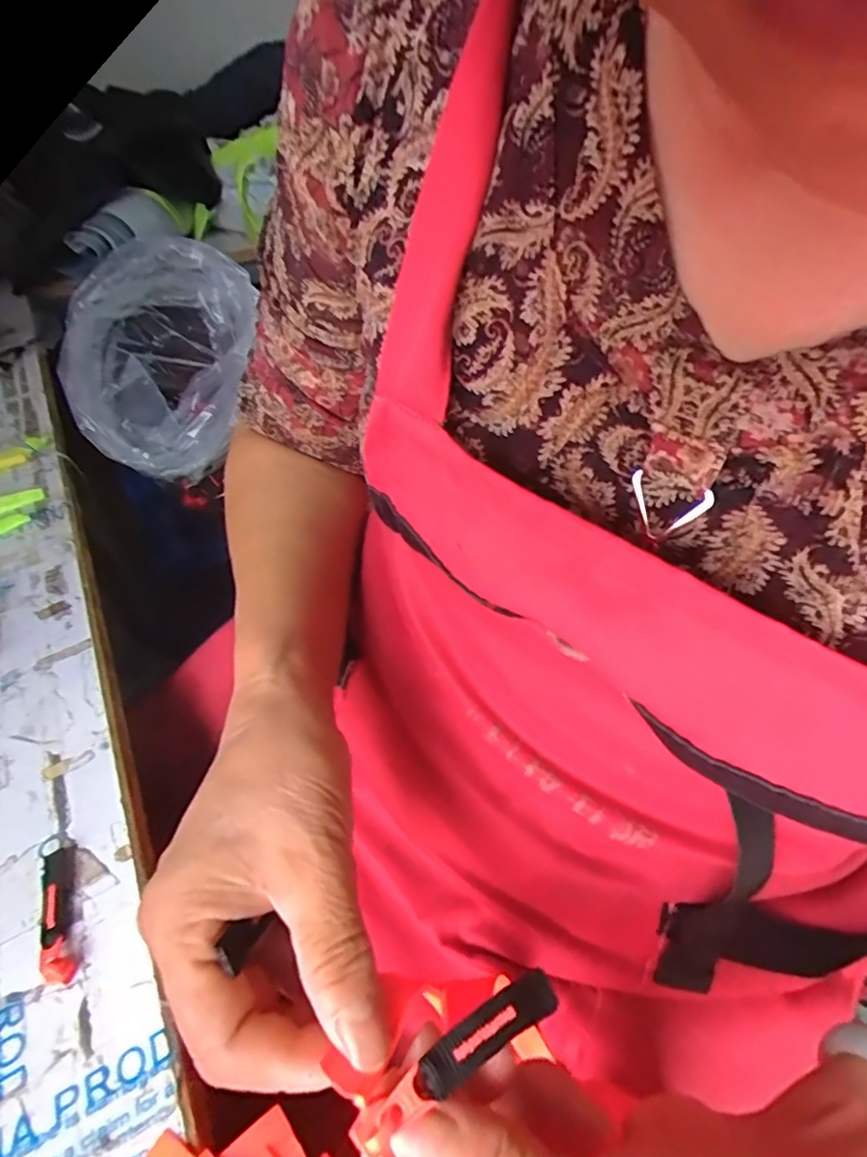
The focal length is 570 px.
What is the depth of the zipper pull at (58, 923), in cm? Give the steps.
Edges: (60, 844), (59, 985)
Real size ≈ 7.2 cm
Apparent size = √((60 - 59)² + (985 - 844)²) = 141 px
Depth = focal length × real size / apparent size = 570 × 7.2 / 141 = 29.1 cm
